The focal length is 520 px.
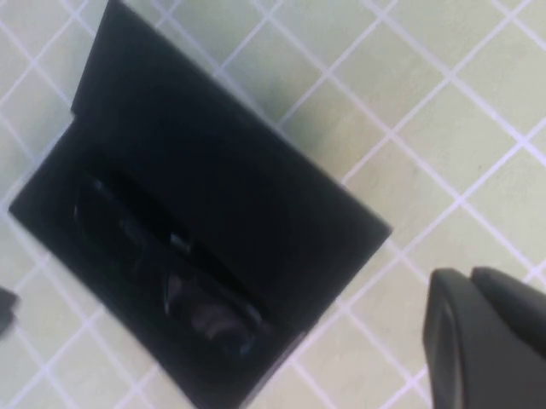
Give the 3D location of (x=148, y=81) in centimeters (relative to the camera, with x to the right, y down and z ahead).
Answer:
(-5.9, -6.4, 24.8)

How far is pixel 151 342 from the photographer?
259 mm

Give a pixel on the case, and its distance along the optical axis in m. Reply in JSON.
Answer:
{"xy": [212, 136], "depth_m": 0.237}

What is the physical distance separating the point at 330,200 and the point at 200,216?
0.069 metres

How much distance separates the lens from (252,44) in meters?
0.314

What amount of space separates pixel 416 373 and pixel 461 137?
0.127 meters

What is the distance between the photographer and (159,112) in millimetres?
249

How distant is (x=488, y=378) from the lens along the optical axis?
0.237ft

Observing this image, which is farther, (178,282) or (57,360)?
(57,360)

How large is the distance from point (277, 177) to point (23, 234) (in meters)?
0.202

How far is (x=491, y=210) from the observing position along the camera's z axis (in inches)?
10.69

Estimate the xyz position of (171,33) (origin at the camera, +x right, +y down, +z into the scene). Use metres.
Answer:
(-0.063, -0.115, 0.329)

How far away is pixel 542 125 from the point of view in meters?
0.270

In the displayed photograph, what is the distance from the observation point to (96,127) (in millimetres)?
272

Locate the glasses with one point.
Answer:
(171, 272)

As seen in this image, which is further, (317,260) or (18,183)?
(18,183)

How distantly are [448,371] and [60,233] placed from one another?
0.764ft

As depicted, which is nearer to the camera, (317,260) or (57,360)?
(317,260)

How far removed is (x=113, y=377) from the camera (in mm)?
312
